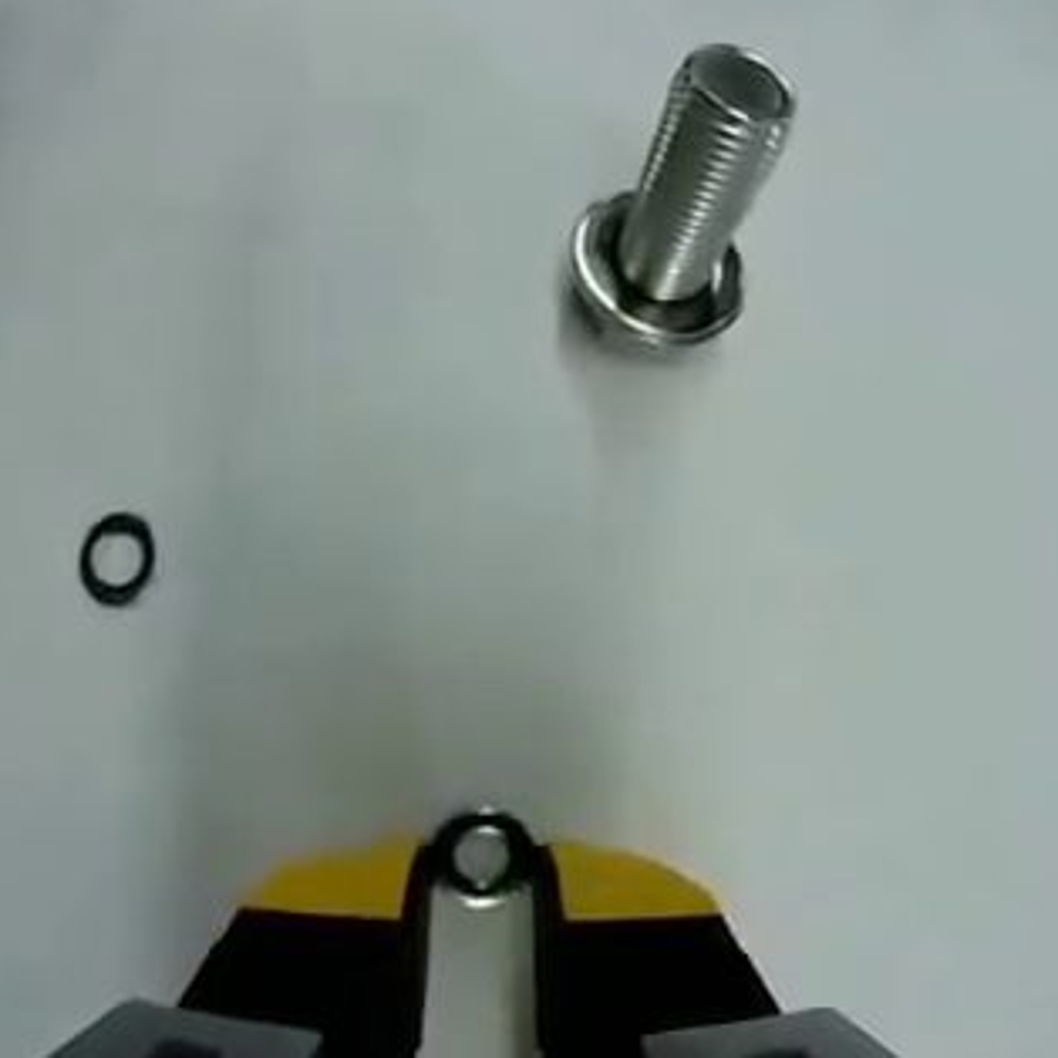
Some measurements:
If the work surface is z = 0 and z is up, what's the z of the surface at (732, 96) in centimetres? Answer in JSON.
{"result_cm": 6.6}

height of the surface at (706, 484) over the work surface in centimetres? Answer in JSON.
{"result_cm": 0.0}

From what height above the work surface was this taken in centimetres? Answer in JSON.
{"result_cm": 13.3}

